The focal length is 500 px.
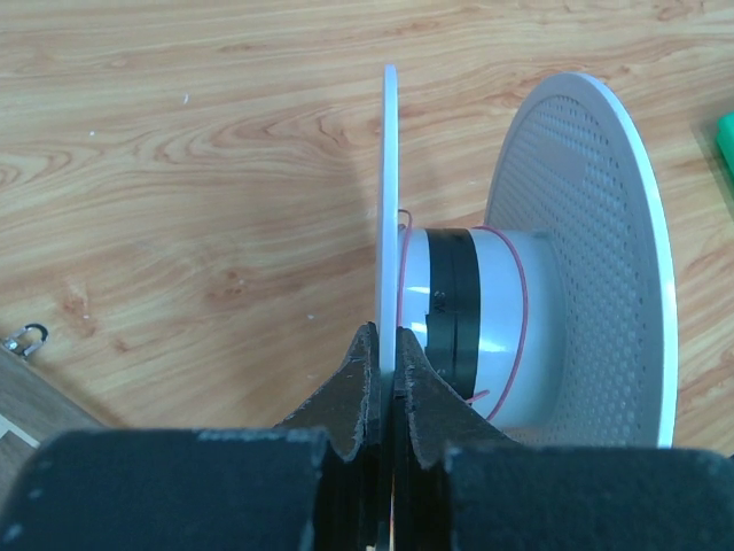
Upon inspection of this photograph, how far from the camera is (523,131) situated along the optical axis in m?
0.20

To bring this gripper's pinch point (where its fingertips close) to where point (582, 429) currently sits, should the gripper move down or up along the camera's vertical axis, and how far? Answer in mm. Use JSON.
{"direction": "down", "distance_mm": 27}

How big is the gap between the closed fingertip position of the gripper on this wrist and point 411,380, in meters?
0.05

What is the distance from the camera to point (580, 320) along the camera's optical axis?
0.15 meters

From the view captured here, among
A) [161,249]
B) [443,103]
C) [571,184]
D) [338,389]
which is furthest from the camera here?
[443,103]

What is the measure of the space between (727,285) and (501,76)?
295 mm

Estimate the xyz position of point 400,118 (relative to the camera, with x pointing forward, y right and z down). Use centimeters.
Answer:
(39.7, 2.8, -12.5)

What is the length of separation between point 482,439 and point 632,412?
0.07m

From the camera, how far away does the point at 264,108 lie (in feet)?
1.20

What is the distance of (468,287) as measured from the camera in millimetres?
170

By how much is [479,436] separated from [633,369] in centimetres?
6.6

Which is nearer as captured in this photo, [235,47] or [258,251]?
[258,251]

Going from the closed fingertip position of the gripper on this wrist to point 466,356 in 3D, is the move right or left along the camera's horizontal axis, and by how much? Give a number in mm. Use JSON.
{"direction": "right", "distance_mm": 27}

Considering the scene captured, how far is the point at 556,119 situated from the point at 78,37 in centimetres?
32.9

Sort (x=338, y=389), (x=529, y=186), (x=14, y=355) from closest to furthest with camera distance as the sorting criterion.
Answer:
(x=338, y=389) → (x=529, y=186) → (x=14, y=355)

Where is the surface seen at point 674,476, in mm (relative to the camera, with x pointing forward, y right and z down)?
(31, 20, 13)

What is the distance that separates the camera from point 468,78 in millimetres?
426

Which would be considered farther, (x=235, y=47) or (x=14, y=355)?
(x=235, y=47)

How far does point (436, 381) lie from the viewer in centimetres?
10.0

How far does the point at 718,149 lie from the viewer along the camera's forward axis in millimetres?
497

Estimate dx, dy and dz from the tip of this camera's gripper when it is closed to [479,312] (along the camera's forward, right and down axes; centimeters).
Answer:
(1.9, 3.2, -0.6)

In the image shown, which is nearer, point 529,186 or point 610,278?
point 610,278

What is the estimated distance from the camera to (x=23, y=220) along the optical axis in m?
0.31

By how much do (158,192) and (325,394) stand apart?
0.922 feet

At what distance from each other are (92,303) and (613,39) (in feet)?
1.71

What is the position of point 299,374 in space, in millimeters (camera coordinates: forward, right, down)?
(329, -44, 65)

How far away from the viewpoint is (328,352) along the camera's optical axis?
1.108ft
